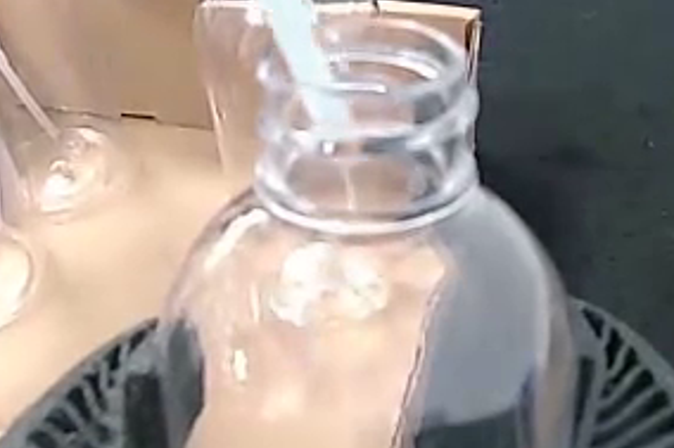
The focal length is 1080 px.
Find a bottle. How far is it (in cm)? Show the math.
Location: (369, 361)
Opposite edges: (164, 374), (575, 374)
Span in pixels = 575 - 164 = 411 px
Actual span ≈ 4.2 cm
Distance from the camera = focal length × actual span / span in pixels = 1080 × 4.2 / 411 = 11.0 cm
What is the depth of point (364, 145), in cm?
9.8
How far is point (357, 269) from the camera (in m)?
0.105
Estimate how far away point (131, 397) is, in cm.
10.9
